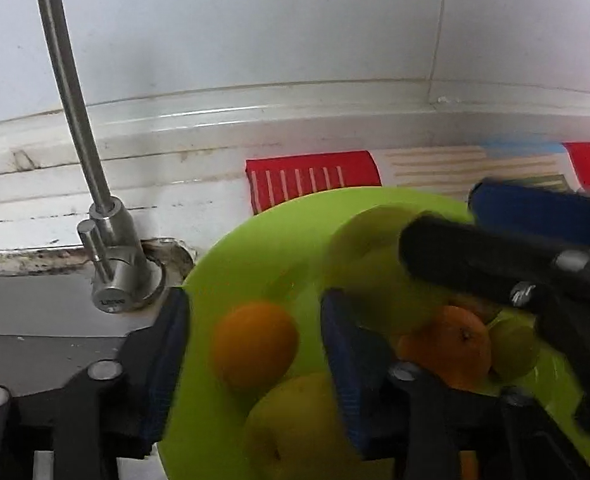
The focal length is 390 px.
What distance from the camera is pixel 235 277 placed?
0.180 m

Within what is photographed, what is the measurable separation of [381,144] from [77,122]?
206mm

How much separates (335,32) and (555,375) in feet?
0.771

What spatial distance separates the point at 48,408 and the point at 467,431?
0.088 meters

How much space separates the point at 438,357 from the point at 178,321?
0.314 feet

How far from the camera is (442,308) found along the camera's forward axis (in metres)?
0.147

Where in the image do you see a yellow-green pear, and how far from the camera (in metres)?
(298, 441), 0.101 metres

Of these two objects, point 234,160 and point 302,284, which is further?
point 234,160

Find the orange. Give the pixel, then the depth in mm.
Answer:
(255,343), 134 mm

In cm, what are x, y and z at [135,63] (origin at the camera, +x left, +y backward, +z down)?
(9.9, -21.1, -11.0)

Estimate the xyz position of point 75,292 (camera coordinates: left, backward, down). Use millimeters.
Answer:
(131, -207, 35)

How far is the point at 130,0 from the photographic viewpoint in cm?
18.2

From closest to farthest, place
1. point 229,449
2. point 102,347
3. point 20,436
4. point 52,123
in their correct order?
point 20,436, point 229,449, point 102,347, point 52,123

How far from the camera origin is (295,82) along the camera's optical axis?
24.4 centimetres

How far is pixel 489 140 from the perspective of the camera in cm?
28.8

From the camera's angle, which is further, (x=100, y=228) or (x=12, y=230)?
(x=12, y=230)

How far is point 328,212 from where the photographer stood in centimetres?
21.3

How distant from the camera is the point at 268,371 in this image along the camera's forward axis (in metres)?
0.137

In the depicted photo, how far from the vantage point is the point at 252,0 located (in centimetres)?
19.8
